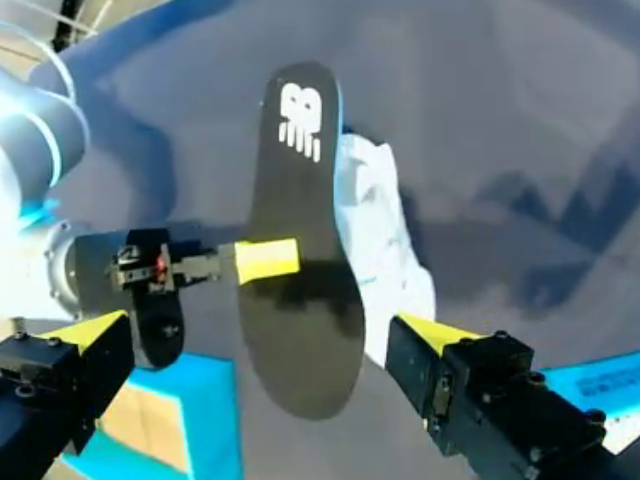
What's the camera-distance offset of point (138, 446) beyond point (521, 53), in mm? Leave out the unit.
224

